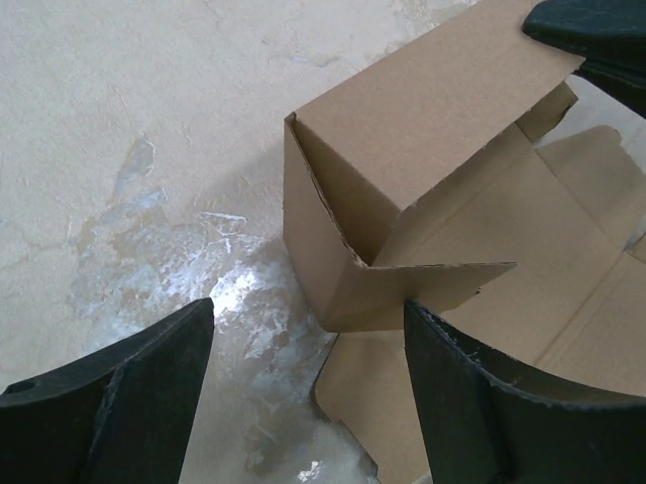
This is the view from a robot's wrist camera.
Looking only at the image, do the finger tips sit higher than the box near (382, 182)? No.
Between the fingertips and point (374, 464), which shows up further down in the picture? Point (374, 464).
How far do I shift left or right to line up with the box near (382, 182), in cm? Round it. 2 cm to the right.
